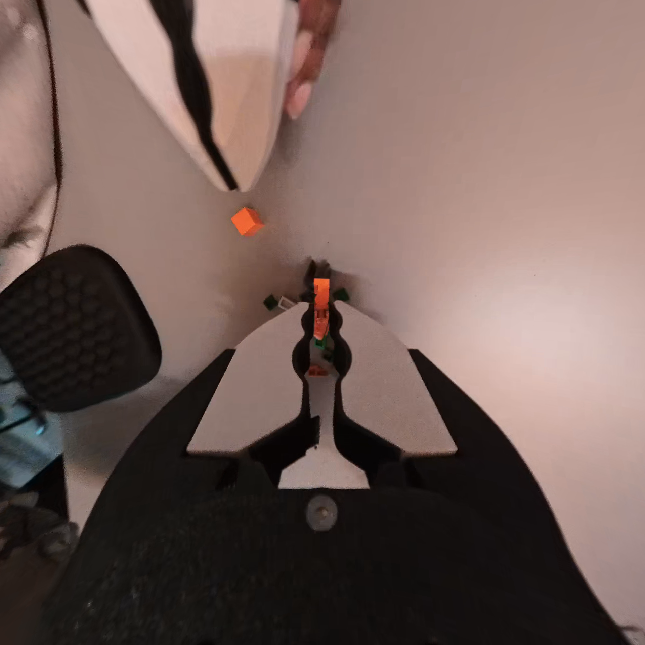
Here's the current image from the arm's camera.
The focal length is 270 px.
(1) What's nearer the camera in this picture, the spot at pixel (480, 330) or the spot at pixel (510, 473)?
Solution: spot at pixel (510, 473)
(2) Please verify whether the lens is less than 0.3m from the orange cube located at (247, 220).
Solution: Yes
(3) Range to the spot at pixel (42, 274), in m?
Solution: 0.213
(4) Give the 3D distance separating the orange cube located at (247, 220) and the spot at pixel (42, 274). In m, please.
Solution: 0.185
